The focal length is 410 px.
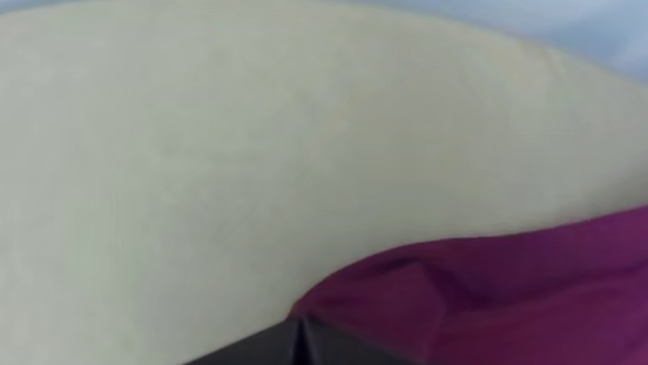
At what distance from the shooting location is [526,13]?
1.173 ft

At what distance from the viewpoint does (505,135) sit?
28.0 centimetres

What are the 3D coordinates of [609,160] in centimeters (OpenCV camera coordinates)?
(26.8, -2.8, 31.1)

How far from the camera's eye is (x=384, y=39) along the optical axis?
11.43 inches

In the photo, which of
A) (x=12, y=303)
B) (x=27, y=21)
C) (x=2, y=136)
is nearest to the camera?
(x=12, y=303)

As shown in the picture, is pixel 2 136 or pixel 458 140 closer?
pixel 2 136

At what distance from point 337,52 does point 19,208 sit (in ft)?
0.74

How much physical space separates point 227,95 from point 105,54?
0.301 feet

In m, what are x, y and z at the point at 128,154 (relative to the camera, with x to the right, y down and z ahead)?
(-0.108, -0.018, 0.207)

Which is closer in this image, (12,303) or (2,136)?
(12,303)

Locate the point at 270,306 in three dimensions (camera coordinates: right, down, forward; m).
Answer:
(-0.026, 0.061, 0.192)

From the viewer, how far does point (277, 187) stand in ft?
0.72

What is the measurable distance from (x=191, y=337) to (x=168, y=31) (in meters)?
0.20

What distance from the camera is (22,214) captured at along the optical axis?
178 millimetres

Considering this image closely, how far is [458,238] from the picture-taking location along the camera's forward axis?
0.751 ft

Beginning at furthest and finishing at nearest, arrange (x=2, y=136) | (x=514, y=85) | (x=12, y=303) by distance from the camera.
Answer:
(x=514, y=85) > (x=2, y=136) > (x=12, y=303)

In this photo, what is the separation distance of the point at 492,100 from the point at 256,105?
0.18m

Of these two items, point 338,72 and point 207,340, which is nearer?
point 207,340

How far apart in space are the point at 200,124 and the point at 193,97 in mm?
20

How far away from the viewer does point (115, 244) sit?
0.608 feet

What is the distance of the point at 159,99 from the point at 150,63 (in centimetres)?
3.0

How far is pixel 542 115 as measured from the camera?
0.997 ft

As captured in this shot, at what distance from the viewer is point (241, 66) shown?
0.25 m
